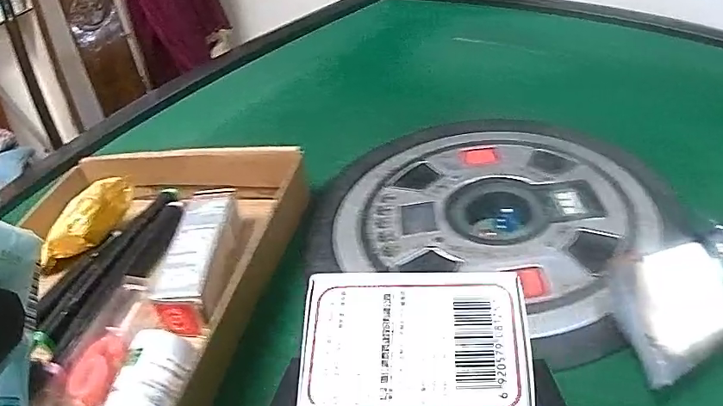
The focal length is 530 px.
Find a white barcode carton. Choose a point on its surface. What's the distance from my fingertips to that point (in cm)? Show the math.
Where the fingertips would meet: at (420, 389), depth ≈ 12.9 cm
White barcode carton: at (414, 365), depth ≈ 10.0 cm
Ahead = object depth - fingertip depth = 10.0 - 12.9 = -2.9 cm
Right of the fingertips ≈ -0.1 cm
Down from the fingertips ≈ -1.3 cm
Distance = √(ahead² + right² + down²) = √((-2.9)² + (-0.1)² + (-1.3)²) = 3.2 cm
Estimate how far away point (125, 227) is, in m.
0.31
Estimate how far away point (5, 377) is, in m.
0.12
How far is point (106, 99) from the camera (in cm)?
100.1
